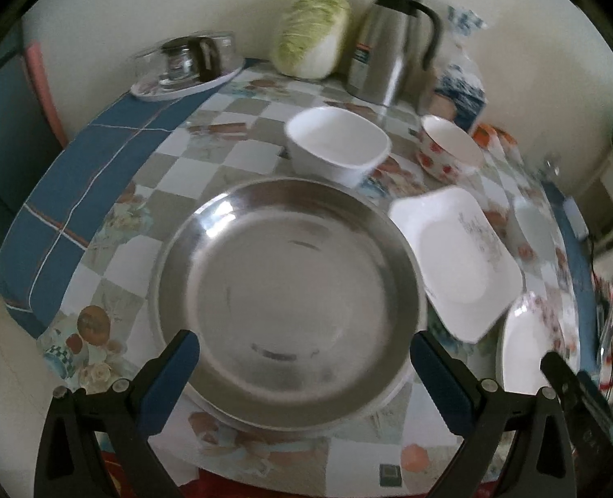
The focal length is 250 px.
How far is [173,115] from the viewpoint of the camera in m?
0.35

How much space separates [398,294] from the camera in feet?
0.73

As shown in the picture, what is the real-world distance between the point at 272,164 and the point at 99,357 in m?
0.30

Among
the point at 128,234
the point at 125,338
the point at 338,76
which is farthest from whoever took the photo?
the point at 338,76

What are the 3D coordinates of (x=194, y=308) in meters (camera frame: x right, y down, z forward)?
(-0.101, 0.053, 0.205)

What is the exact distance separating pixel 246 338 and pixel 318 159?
17.8 cm

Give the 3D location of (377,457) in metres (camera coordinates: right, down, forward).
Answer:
(0.064, 0.181, 0.156)

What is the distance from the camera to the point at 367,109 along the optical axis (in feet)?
1.37

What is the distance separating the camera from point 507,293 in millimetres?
231

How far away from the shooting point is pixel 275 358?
7.66 inches

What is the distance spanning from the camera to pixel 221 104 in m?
0.37

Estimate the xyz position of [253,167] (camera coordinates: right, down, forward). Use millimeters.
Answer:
(-66, -103, 298)

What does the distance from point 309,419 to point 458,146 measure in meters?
0.43

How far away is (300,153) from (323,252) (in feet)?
0.34

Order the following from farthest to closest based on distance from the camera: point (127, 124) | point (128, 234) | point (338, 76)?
1. point (338, 76)
2. point (127, 124)
3. point (128, 234)

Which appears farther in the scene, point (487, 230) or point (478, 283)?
point (487, 230)

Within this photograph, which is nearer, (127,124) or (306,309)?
(306,309)

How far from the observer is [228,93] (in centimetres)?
39.3

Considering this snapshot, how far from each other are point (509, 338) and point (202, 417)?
0.34 metres

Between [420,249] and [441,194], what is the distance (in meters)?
0.09

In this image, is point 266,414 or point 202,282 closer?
point 266,414

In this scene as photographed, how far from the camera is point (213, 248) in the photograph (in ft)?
0.77

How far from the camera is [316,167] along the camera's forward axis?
0.804 ft
